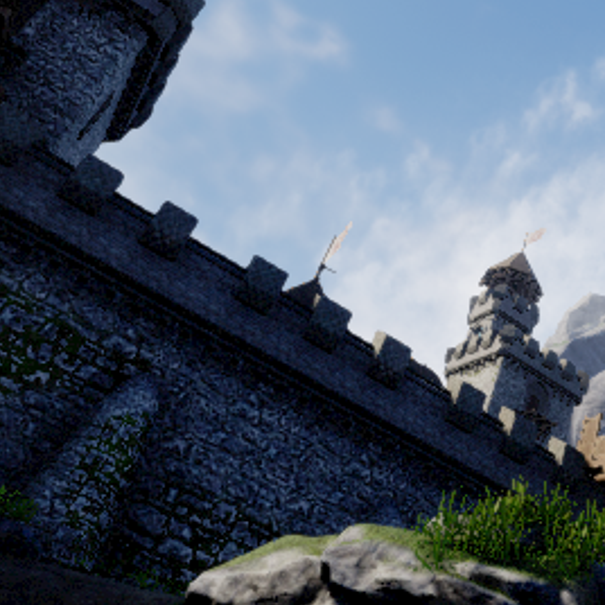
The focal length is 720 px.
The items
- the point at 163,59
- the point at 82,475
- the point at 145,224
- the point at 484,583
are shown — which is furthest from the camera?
the point at 163,59

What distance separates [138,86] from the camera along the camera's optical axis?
3620cm

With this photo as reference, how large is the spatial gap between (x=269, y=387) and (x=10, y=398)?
8404mm

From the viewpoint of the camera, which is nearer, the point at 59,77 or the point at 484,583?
the point at 484,583

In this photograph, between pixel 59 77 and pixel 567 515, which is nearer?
pixel 567 515

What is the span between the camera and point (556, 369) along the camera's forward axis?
232 ft

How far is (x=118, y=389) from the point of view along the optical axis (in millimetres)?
25509

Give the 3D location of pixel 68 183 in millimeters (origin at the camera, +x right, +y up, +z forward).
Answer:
(-7672, 4126, 26339)

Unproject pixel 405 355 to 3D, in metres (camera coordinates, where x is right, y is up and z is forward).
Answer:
(4.35, -2.14, 29.44)

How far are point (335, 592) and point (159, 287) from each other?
18.4 meters

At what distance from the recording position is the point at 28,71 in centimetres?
2984

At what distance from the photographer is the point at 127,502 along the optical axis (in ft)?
82.6

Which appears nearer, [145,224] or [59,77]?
[145,224]

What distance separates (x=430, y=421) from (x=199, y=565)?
10.2 m

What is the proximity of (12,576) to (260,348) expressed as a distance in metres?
12.6

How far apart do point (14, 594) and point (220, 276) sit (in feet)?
46.3

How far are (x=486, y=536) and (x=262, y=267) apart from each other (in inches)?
754

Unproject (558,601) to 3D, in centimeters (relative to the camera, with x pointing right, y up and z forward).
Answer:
(327, -377, 893)

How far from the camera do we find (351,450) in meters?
28.5

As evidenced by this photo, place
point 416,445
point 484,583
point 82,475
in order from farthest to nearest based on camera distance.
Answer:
point 416,445 > point 82,475 > point 484,583

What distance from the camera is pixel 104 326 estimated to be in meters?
26.4

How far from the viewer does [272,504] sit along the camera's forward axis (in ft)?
88.1

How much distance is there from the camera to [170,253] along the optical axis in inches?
1068
